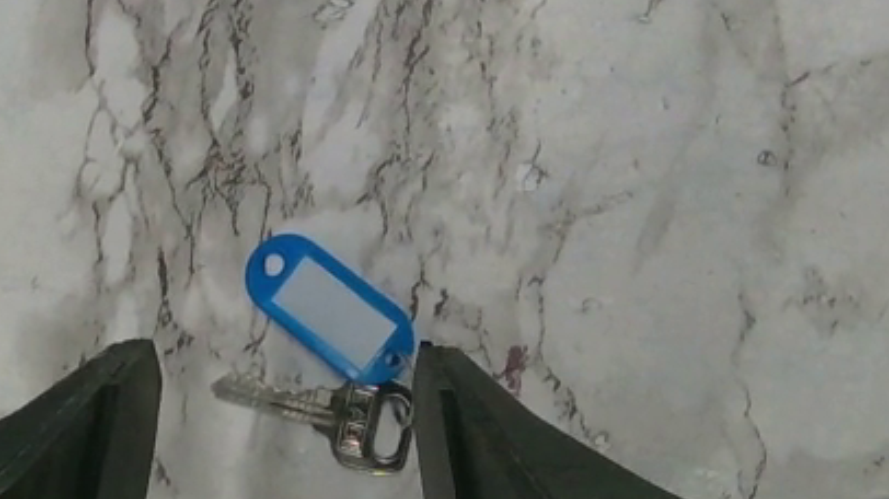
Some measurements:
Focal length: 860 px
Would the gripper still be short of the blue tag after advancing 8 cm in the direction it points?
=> No.
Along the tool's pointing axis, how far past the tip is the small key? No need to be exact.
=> Still 3 cm.
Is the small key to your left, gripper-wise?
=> No.
